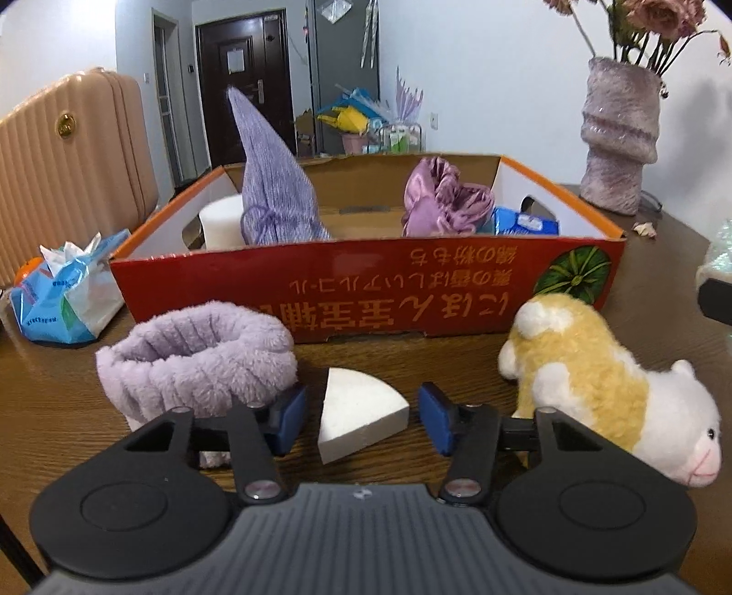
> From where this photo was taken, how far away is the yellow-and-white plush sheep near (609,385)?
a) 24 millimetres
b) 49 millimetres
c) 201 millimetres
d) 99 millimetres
d
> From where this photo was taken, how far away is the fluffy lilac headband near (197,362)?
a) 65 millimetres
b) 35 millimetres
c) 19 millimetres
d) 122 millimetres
d
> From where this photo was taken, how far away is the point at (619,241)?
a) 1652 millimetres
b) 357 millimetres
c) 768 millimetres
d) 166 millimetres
d
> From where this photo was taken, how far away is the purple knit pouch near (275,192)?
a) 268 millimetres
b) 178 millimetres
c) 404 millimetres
b
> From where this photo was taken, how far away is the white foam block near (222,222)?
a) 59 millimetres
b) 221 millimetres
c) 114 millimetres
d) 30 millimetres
b
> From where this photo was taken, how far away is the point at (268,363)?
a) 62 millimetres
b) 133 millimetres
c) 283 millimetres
b
